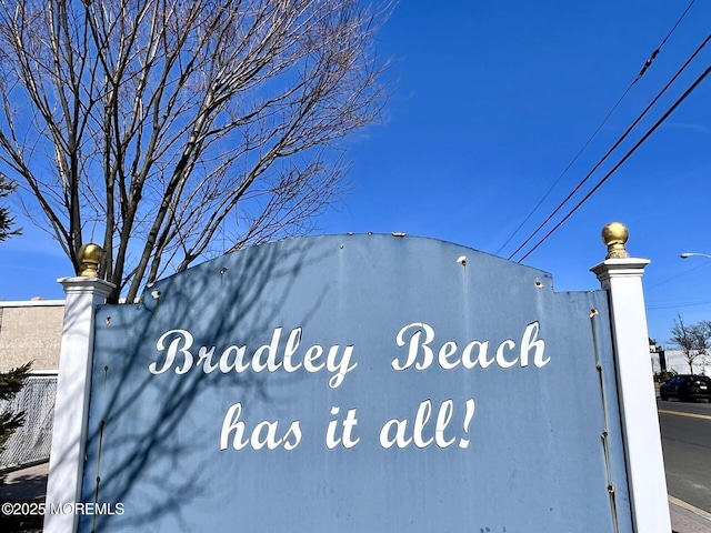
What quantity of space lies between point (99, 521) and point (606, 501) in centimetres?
349

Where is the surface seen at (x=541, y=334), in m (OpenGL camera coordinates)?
(1.34, -0.49, -3.86)

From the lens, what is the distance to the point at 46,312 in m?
18.0

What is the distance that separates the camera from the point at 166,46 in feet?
18.8

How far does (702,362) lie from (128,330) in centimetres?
8021

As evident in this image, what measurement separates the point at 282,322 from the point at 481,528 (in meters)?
1.96

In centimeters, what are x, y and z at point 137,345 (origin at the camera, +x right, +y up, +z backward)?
(-163, -59, -400)

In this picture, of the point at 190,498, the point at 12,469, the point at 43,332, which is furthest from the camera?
the point at 43,332

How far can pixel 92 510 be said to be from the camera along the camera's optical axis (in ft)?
12.4

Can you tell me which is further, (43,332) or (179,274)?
(43,332)

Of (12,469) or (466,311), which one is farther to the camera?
(12,469)

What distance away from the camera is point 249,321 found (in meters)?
3.97

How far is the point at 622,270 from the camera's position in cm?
384

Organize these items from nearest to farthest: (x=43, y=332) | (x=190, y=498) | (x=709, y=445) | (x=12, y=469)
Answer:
(x=190, y=498), (x=12, y=469), (x=709, y=445), (x=43, y=332)

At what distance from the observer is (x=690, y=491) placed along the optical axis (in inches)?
338

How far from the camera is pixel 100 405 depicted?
12.9ft

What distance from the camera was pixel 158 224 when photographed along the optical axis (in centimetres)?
612

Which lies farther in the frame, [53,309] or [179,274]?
[53,309]

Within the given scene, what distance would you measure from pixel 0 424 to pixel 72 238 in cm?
192

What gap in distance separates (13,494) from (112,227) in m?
5.89

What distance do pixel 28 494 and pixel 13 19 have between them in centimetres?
729

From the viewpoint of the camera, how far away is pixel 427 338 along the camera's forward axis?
387 centimetres

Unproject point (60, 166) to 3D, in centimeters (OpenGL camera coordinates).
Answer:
(-334, 114, -607)
